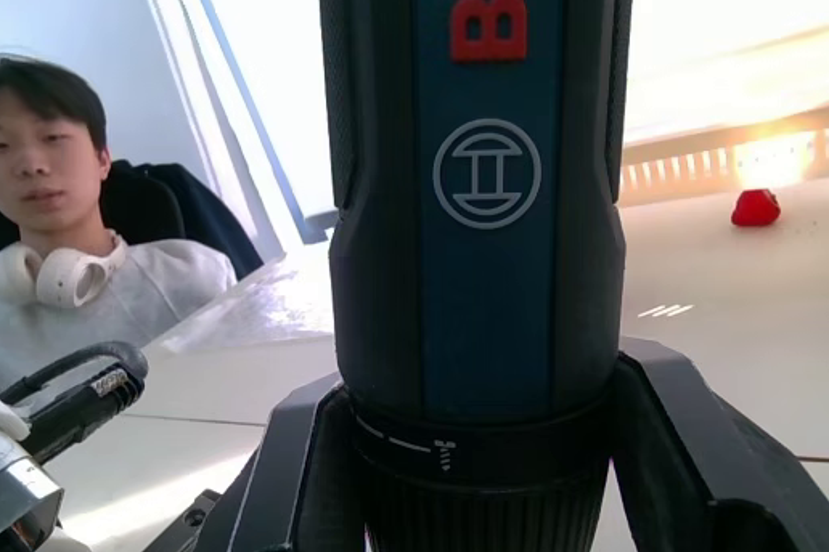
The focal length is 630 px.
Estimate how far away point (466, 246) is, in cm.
6.6
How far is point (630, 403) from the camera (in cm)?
7.6
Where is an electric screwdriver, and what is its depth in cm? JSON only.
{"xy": [473, 202], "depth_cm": 6.5}
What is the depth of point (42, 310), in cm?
82.8
